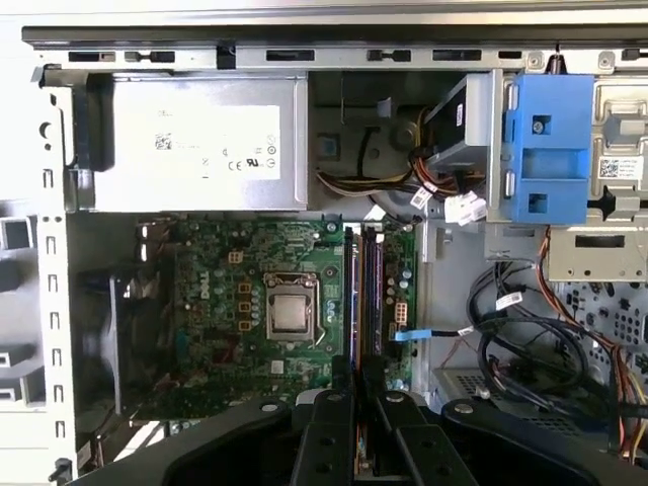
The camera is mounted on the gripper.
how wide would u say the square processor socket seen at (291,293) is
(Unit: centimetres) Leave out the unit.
4.9
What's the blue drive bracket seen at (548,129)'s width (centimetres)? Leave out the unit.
4.6
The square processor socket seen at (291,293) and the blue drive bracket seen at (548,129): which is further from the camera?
square processor socket
